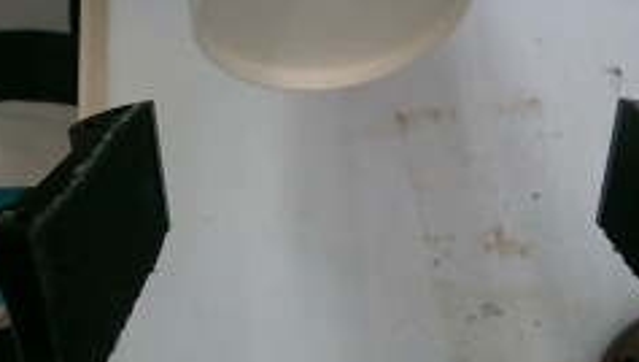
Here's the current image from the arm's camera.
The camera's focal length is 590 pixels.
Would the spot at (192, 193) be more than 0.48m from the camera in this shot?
No.
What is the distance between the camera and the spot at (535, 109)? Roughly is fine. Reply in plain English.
Judging by eye, the spot at (535, 109) is 0.29m from the camera.
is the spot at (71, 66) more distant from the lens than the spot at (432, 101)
Yes.
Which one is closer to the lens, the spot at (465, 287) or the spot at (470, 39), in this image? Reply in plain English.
When the spot at (465, 287) and the spot at (470, 39) are compared by distance to the camera, the closer is the spot at (465, 287).
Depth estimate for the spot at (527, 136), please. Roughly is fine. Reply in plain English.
The depth at the spot at (527, 136) is 0.28m.
